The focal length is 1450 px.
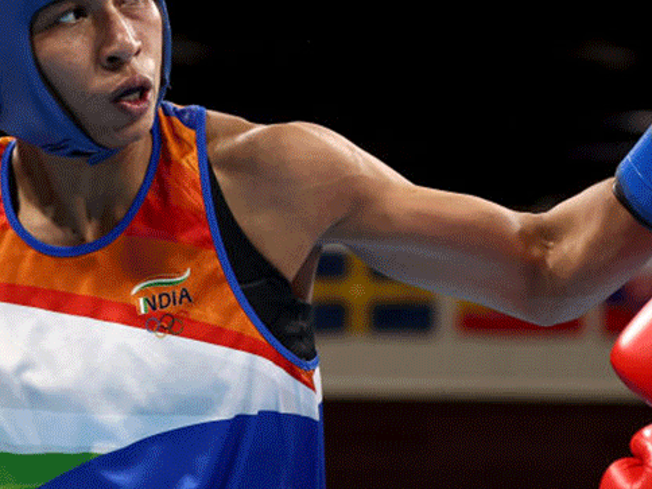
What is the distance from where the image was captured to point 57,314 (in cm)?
219

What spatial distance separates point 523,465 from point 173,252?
4099 mm

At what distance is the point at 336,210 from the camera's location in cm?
226

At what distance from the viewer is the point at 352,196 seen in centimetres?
227

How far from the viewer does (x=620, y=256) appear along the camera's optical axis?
2.33 m

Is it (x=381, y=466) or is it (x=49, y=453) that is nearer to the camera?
(x=49, y=453)

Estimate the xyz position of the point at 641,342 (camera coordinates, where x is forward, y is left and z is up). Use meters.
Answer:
(2.07, -0.46, -0.14)

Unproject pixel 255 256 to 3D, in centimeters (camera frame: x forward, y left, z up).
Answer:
(219, 10, -2)

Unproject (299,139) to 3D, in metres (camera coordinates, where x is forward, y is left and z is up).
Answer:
(2.27, 0.04, 0.16)

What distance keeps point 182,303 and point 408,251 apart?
383 mm

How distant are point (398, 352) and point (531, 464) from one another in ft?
3.05

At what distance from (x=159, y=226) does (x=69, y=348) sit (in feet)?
0.73

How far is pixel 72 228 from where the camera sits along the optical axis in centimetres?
228

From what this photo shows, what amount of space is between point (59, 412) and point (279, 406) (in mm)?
316

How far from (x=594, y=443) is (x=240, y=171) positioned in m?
4.01

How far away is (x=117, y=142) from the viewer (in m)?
2.18

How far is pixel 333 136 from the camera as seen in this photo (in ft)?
7.59

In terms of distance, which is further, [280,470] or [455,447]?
[455,447]

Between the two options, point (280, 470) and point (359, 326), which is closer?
point (280, 470)

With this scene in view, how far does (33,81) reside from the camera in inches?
84.5

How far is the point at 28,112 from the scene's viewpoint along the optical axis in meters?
2.16
